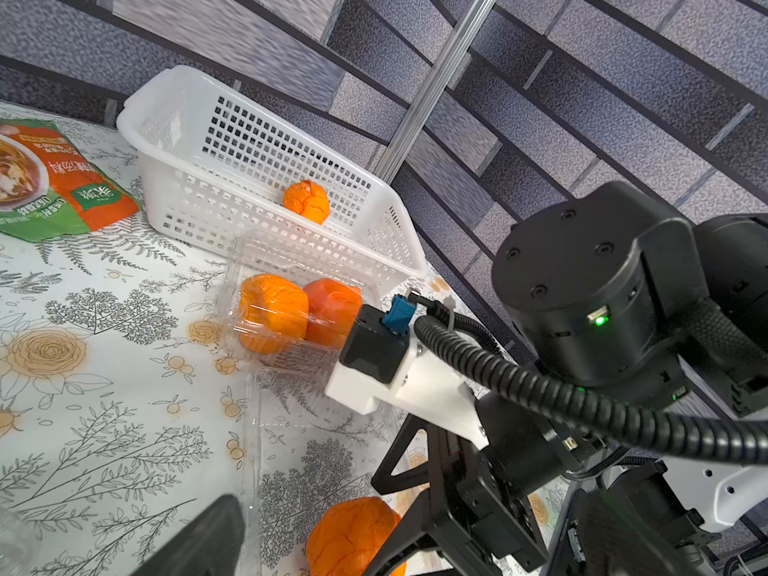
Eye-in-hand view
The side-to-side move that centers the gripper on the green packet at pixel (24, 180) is 340 mm to the left.
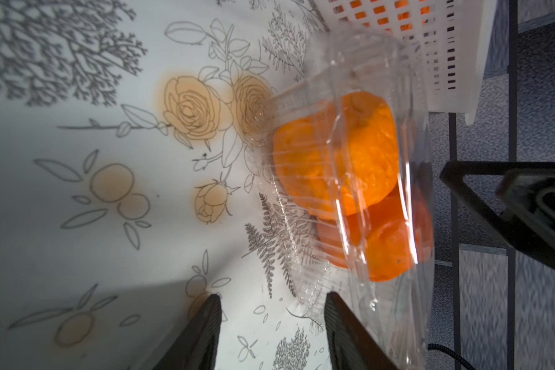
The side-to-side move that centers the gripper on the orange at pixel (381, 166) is 60 mm to the right.
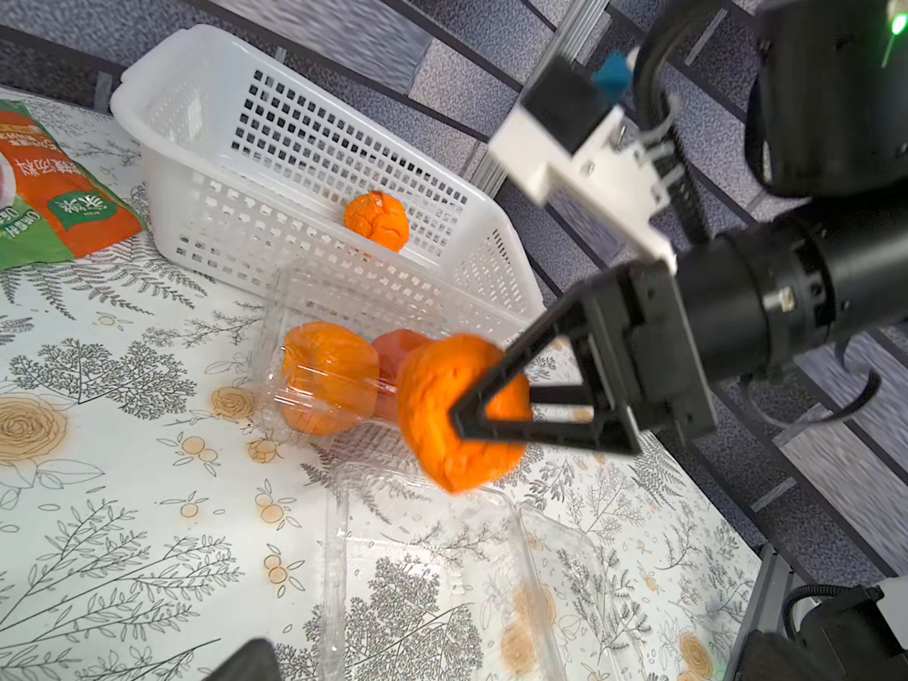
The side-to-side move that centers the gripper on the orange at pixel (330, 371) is 116 mm to the left.
